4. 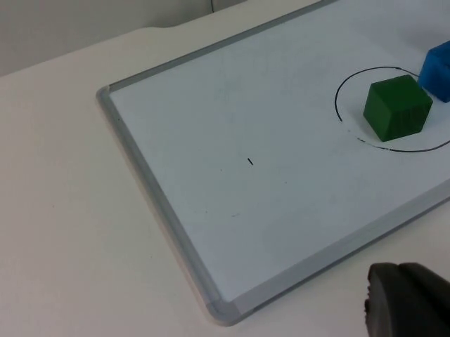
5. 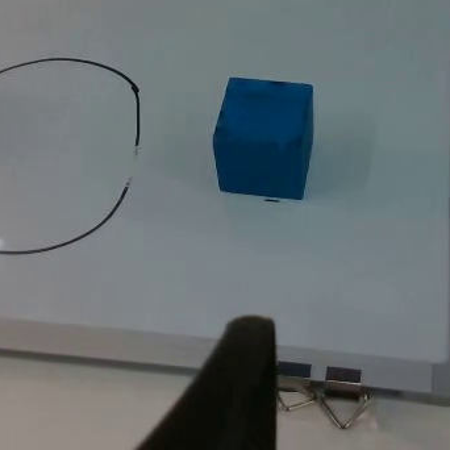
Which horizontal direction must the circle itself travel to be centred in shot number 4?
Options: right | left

left

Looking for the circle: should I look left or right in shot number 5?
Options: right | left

left

